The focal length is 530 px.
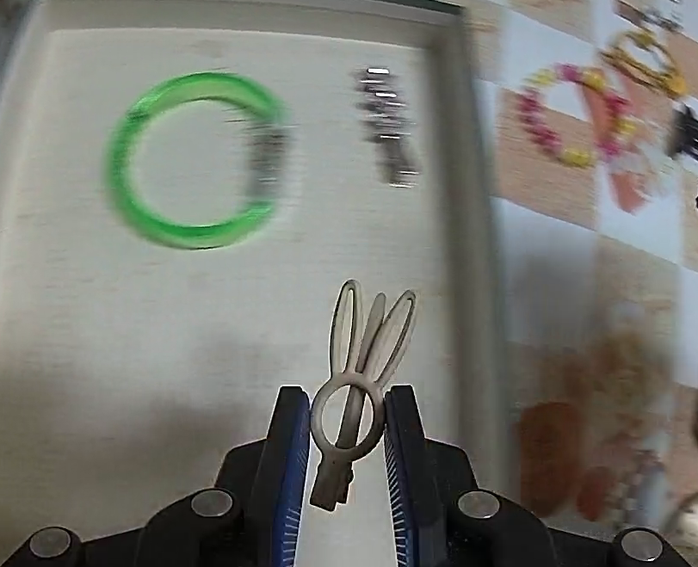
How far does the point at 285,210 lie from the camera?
0.708ft

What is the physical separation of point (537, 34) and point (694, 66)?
14.2cm

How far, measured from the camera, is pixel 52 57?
215 millimetres

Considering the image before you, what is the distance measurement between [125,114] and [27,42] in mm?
63

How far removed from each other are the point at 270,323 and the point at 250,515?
13.0cm

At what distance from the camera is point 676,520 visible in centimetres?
21.2

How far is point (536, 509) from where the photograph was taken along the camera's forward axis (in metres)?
0.208

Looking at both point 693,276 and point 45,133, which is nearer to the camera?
point 45,133

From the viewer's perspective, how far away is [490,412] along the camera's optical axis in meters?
0.189

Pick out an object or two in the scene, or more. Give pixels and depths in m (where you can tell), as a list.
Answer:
- white tray (32, 280): 0.190 m
- green bangle (194, 162)
- silver clip (385, 132): 0.234 m
- beige rabbit-ear hair clip (359, 366)

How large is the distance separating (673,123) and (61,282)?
348 millimetres

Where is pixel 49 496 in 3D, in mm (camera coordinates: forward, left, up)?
(171, 116, -84)

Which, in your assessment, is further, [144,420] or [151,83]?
[151,83]

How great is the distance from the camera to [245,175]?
215 mm

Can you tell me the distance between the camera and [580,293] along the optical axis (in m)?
0.237

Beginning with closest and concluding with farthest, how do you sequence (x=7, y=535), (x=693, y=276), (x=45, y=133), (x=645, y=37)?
(x=7, y=535)
(x=45, y=133)
(x=693, y=276)
(x=645, y=37)

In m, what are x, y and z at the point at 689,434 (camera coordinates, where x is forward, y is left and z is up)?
(0.229, -0.178, -0.080)

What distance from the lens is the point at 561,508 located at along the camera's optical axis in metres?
0.210
